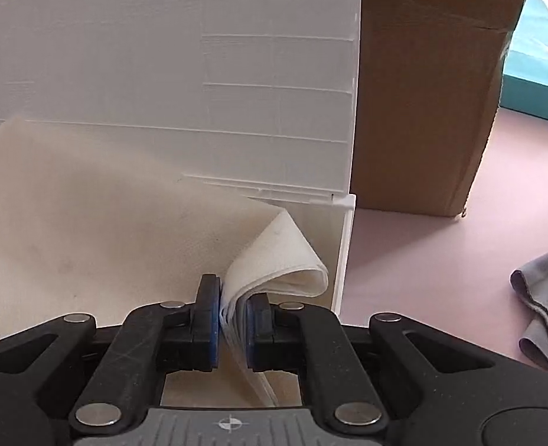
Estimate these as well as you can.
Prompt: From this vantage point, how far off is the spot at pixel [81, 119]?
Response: Roughly 7.2 inches.

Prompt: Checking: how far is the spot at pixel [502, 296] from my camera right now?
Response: Roughly 9.7 inches.

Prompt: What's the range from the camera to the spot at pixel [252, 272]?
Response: Roughly 4.9 inches.

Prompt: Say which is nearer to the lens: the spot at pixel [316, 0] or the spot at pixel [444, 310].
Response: The spot at pixel [316, 0].

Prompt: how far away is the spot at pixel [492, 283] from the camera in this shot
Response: Roughly 10.0 inches.

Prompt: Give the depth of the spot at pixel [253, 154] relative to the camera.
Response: Roughly 6.9 inches.

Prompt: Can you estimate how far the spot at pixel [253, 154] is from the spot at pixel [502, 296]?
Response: Roughly 7.2 inches.

